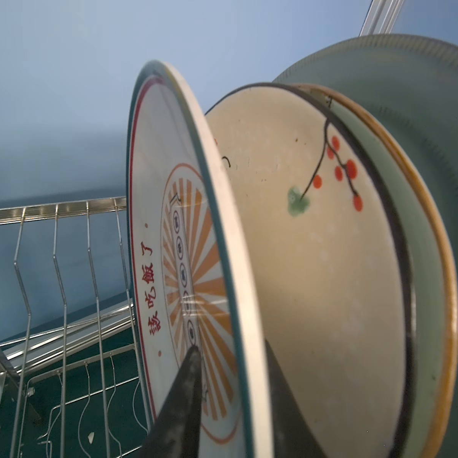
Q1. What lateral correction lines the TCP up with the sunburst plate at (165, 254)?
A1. In the left-right direction, the sunburst plate at (165, 254) is displaced from the claw by 3.2 cm left.

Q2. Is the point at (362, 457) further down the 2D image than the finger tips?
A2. Yes.

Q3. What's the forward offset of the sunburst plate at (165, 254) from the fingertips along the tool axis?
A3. The along-axis distance from the fingertips to the sunburst plate at (165, 254) works out to 6.6 cm.

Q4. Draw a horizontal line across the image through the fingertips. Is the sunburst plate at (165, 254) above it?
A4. Yes.

